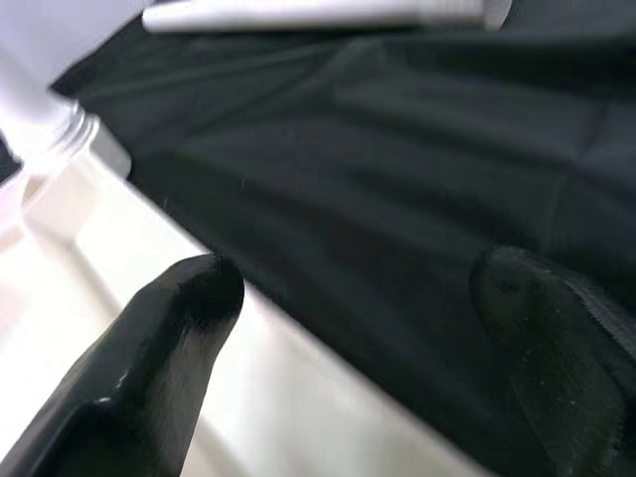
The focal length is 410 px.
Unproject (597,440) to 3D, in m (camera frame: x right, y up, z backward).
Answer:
(0.042, -0.031, -0.061)

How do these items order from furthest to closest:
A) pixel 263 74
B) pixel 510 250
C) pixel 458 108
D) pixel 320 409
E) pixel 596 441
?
1. pixel 263 74
2. pixel 458 108
3. pixel 320 409
4. pixel 510 250
5. pixel 596 441

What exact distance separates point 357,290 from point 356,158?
0.255ft

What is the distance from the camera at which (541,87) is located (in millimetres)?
184

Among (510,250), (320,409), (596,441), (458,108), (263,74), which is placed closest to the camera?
(596,441)

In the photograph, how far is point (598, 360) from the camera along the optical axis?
0.199 ft

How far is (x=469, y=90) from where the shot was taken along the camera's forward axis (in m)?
0.202

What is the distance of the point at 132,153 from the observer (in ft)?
0.994

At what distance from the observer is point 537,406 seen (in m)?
0.076

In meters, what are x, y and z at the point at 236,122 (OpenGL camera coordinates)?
(-0.058, 0.078, -0.274)

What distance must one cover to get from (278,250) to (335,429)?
0.084 metres

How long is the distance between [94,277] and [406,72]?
8.06 inches

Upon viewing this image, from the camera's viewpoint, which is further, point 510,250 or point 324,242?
point 324,242

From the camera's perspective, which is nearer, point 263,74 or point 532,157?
point 532,157

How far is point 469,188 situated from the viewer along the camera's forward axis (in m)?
0.165

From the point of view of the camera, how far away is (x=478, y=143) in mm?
177

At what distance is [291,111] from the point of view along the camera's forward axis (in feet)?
0.835

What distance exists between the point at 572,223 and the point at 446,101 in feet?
0.308

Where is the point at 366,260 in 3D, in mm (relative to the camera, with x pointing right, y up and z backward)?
(18, -9, -164)

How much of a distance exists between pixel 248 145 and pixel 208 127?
5.5 cm

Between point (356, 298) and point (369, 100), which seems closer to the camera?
point (356, 298)

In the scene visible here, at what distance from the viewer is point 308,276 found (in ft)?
0.558

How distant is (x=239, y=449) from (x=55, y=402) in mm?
95
